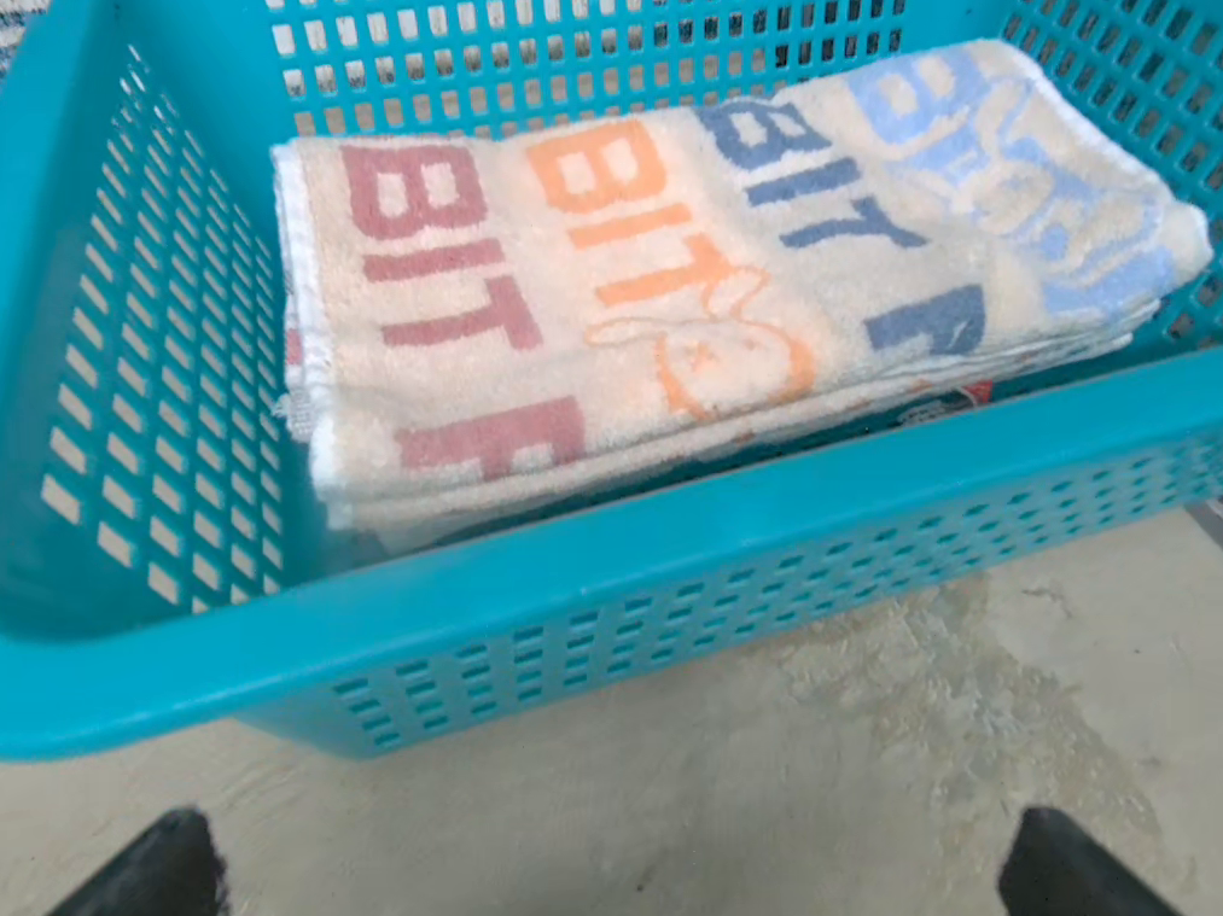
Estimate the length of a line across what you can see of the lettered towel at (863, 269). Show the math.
Actual size ≈ 25.1 cm
Edges: (292, 352), (1202, 220)
Size in the image = sqrt((1202 - 292)^2 + (352 - 220)^2) = 920 px
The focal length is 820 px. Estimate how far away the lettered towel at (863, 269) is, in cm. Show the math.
Depth = focal length * actual size / size in the image = 820 * 25.1 / 920 = 22.4 cm
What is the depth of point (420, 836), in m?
0.185
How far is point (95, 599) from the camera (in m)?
0.134
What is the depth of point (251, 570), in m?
0.194
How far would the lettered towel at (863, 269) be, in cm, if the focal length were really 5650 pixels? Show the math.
Depth = focal length * actual size / size in the image = 5650 * 25.1 / 920 = 154.1 cm
